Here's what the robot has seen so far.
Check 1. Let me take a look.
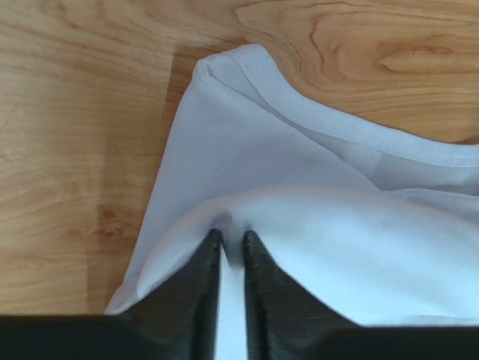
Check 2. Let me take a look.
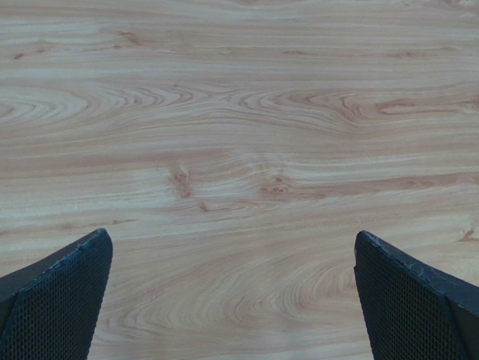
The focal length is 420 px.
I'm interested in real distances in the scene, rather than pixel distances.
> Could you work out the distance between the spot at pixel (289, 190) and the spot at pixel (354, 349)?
14.8 centimetres.
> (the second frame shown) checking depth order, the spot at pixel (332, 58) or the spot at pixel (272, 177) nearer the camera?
The spot at pixel (272, 177).
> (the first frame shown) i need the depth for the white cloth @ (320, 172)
21.5 centimetres.
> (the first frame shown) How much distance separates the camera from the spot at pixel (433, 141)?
25.3 centimetres.
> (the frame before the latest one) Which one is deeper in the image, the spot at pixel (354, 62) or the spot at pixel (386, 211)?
The spot at pixel (354, 62).
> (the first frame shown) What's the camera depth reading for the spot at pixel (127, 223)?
20.8 centimetres.
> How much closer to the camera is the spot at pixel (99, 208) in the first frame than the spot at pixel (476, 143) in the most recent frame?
27.7 centimetres.
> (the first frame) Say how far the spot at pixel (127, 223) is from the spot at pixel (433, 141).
18.3 centimetres.
